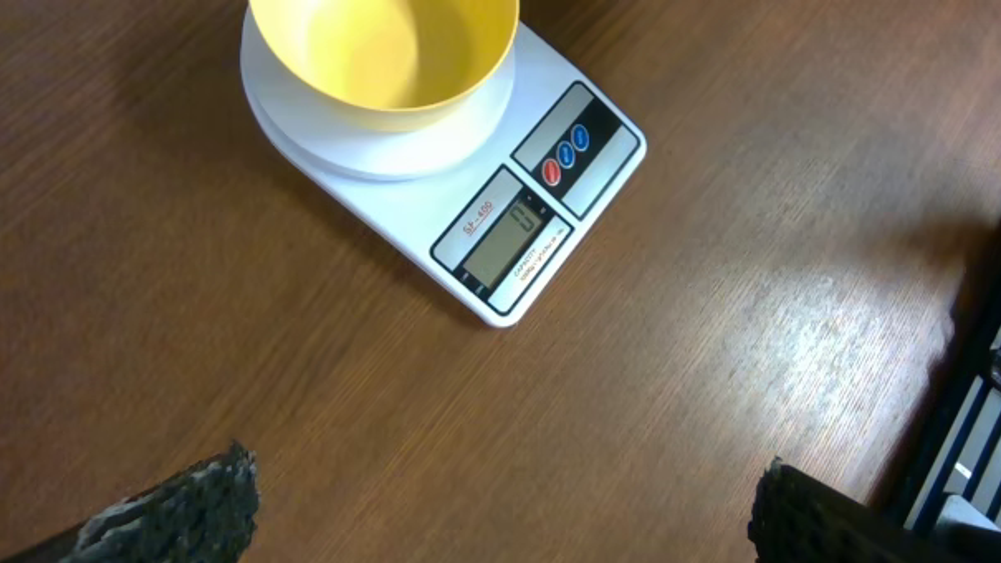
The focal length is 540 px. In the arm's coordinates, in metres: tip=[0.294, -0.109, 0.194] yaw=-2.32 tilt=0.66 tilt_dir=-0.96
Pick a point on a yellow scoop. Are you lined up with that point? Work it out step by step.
Yellow scoop: pixel (397, 57)
Where the gripper would land, going straight down: (450, 427)
Gap right in the image ≈ -0.035 m
Gap up in the image ≈ 0.192 m
Image right, in the arm's axes = (cos(yaw), sin(yaw)) = (cos(-2.32), sin(-2.32)) = (-0.681, -0.732)
Image up, in the arm's axes = (-sin(yaw), cos(yaw)) = (0.732, -0.681)
Move = gap right · image right + gap up · image up = -0.035 · (-0.681, -0.732) + 0.192 · (0.732, -0.681) = (0.164, -0.105) m
Goal = tip + move = (0.294, -0.109) + (0.164, -0.105) = (0.458, -0.214) m
Distance to move = √(0.164² + (-0.105)²) = 0.195 m
Lined up (within 0.02 m)? 0.195 ≥ 0.02, so no
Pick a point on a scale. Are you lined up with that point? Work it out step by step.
Scale: pixel (485, 189)
Where the gripper would land, going straight down: (450, 427)
Gap right in the image ≈ 0.014 m
Gap up in the image ≈ 0.130 m
Image right, in the arm's axes = (cos(yaw), sin(yaw)) = (cos(-2.32), sin(-2.32)) = (-0.681, -0.732)
Image up, in the arm's axes = (-sin(yaw), cos(yaw)) = (0.732, -0.681)
Move = gap right · image right + gap up · image up = 0.014 · (-0.681, -0.732) + 0.130 · (0.732, -0.681) = (0.086, -0.099) m
Goal = tip + move = (0.294, -0.109) + (0.086, -0.099) = (0.380, -0.208) m
Distance to move = √(0.086² + (-0.099)²) = 0.131 m
Lined up (within 0.02 m)? 0.131 ≥ 0.02, so no
